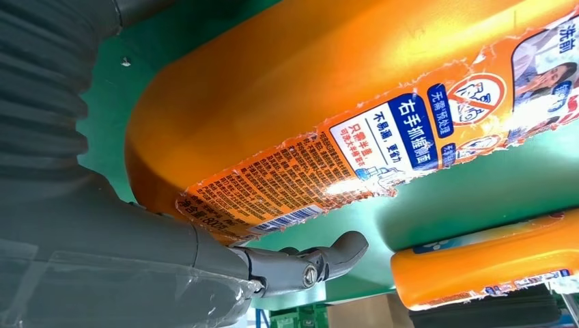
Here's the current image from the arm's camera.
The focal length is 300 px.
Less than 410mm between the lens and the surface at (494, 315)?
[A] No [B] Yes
[A]
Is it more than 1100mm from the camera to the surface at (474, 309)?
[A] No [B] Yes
[A]
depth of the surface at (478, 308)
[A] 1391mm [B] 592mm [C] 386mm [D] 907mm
[B]
